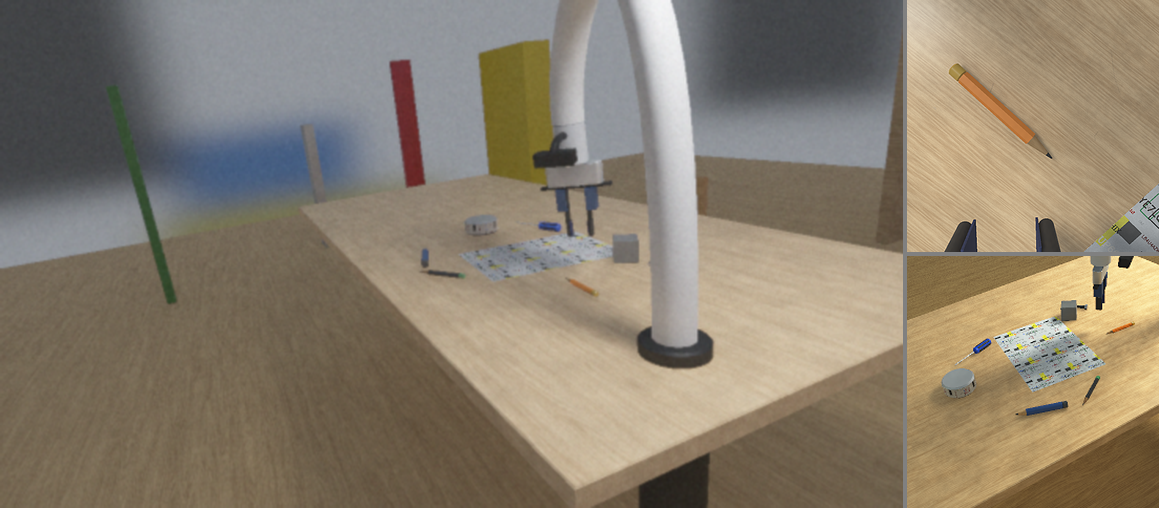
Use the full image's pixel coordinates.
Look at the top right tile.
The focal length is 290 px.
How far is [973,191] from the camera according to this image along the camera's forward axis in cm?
22.3

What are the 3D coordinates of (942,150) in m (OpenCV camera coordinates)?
(-0.068, 0.019, 0.220)

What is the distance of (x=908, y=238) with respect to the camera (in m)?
0.23

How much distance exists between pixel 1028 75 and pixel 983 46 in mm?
38

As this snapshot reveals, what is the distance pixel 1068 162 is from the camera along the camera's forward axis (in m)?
0.22

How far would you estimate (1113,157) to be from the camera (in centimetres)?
21.7

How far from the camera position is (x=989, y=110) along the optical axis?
215 mm

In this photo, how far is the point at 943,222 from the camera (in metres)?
0.23

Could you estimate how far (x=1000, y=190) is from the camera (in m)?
0.22

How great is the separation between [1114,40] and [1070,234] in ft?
0.48

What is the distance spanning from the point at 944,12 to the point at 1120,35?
0.13 m

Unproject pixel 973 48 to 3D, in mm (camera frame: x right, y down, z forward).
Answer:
(-43, -56, 210)

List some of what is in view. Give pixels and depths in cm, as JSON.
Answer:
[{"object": "pencil", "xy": [996, 107], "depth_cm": 20.5}]

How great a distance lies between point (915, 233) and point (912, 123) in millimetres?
88

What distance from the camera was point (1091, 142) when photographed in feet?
0.71
